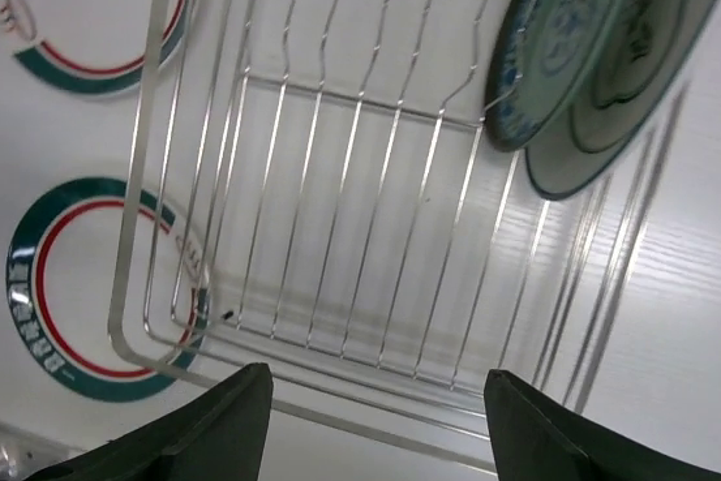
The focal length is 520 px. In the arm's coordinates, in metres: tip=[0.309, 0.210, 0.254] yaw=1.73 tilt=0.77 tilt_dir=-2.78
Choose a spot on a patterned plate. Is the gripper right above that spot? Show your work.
Patterned plate: pixel (563, 31)
Going straight down, the gripper lands at: (442, 297)
Offset right in the image ≈ 0.077 m
Offset up in the image ≈ 0.165 m
Image right, in the arm's axes = (cos(yaw), sin(yaw)) = (cos(1.73), sin(1.73)) = (-0.159, 0.987)
Image up, in the arm's axes = (-sin(yaw), cos(yaw)) = (-0.987, -0.159)
Move = offset right × image right + offset up × image up = 0.077 × (-0.159, 0.987) + 0.165 × (-0.987, -0.159) = (-0.175, 0.050) m
Target = tip + move = (0.309, 0.210) + (-0.175, 0.050) = (0.134, 0.260) m
Distance to move = √((-0.175)² + 0.050²) = 0.182 m
Lined up (within 0.02 m)? 0.182 ≥ 0.02, so no
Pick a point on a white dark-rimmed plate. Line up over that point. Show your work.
White dark-rimmed plate: pixel (662, 24)
Going straight down, the gripper lands at: (442, 297)
Offset right in the image ≈ 0.113 m
Offset up in the image ≈ 0.143 m
Image right, in the arm's axes = (cos(yaw), sin(yaw)) = (cos(1.73), sin(1.73)) = (-0.159, 0.987)
Image up, in the arm's axes = (-sin(yaw), cos(yaw)) = (-0.987, -0.159)
Move = offset right × image right + offset up × image up = 0.113 × (-0.159, 0.987) + 0.143 × (-0.987, -0.159) = (-0.159, 0.089) m
Target = tip + move = (0.309, 0.210) + (-0.159, 0.089) = (0.150, 0.299) m
Distance to move = √((-0.159)² + 0.089²) = 0.182 m
Lined up before the move (within 0.02 m)? 0.182 ≥ 0.02, so no
